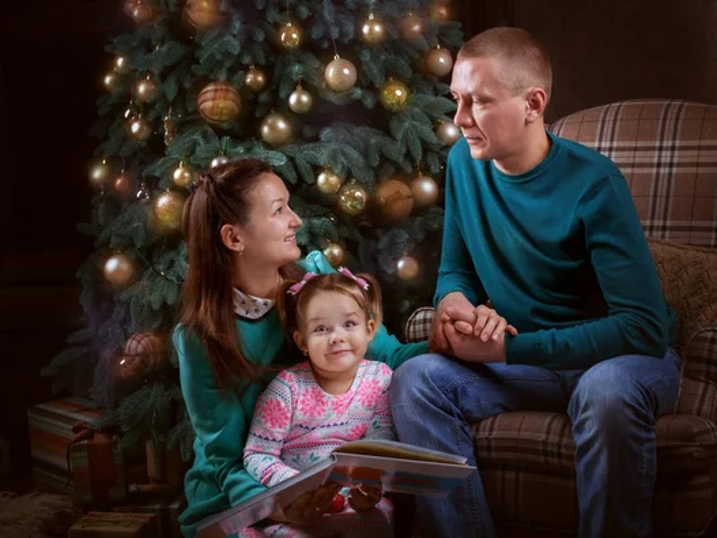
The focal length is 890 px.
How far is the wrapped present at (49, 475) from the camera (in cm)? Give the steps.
Opposite edges: (32, 473), (71, 484)
Physical span ≈ 14.3 cm
Span in pixels = √((71 − 32)² + (484 − 473)²) = 41 px
Distance = focal length × physical span / span in pixels = 890 × 14.3 / 41 = 310.4 cm
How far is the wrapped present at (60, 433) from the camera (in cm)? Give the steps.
Opposite edges: (27, 415), (101, 415)
Physical span ≈ 25.9 cm
Span in pixels = 101 − 27 = 74 px
Distance = focal length × physical span / span in pixels = 890 × 25.9 / 74 = 311.5 cm
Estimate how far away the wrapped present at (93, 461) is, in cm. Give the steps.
Opposite edges: (88, 426), (97, 506)
Physical span ≈ 24.7 cm
Span in pixels = √((97 − 88)² + (506 − 426)²) = 81 px
Distance = focal length × physical span / span in pixels = 890 × 24.7 / 81 = 271.4 cm
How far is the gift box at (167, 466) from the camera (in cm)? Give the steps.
Opposite edges: (163, 443), (163, 485)
Physical span ≈ 13.4 cm
Span in pixels = 485 − 443 = 42 px
Distance = focal length × physical span / span in pixels = 890 × 13.4 / 42 = 284.0 cm
